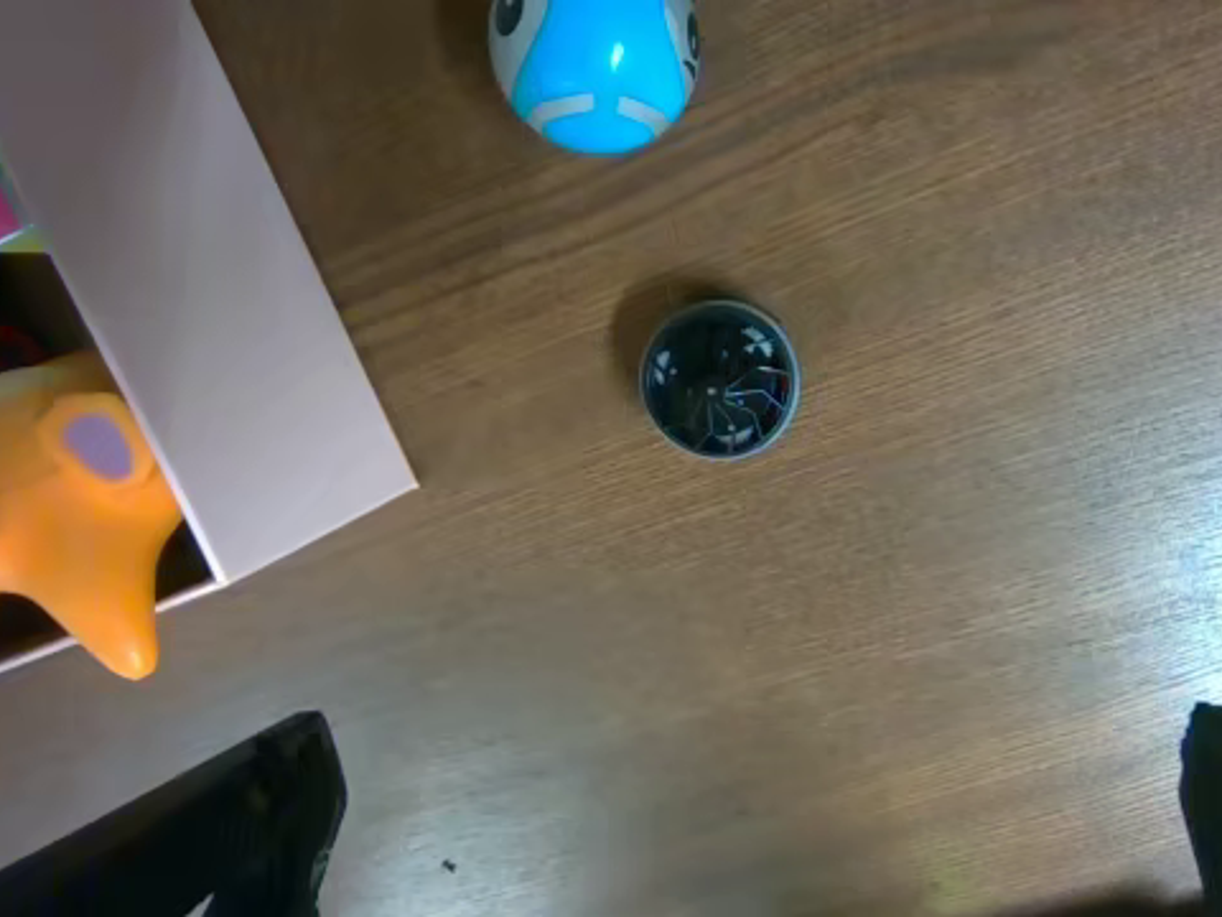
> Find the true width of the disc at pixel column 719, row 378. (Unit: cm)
5.1 centimetres.
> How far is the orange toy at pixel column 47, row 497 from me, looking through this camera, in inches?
9.0 inches.
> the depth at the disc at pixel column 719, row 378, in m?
0.267 metres.
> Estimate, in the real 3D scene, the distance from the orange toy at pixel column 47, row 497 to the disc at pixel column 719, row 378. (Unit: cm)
19.4 centimetres.
